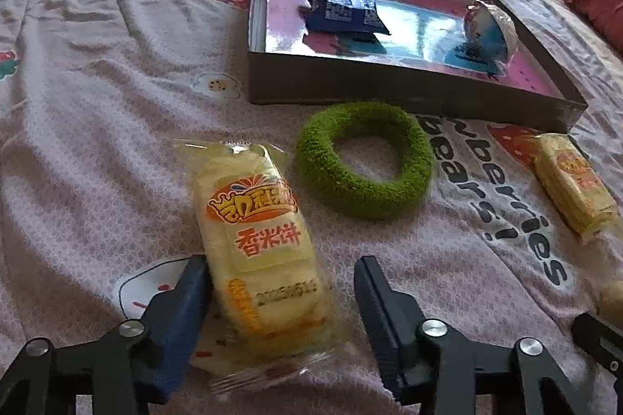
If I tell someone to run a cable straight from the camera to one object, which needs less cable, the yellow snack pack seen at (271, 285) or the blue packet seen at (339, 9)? The yellow snack pack.
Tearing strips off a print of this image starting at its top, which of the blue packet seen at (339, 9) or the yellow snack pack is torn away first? The blue packet.
